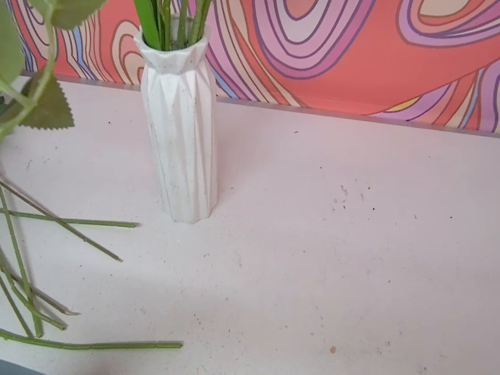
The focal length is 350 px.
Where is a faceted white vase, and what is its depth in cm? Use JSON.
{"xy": [176, 83], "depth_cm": 34.3}
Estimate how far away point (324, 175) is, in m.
0.544
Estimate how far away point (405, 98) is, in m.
0.604
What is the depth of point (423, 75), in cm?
57.1
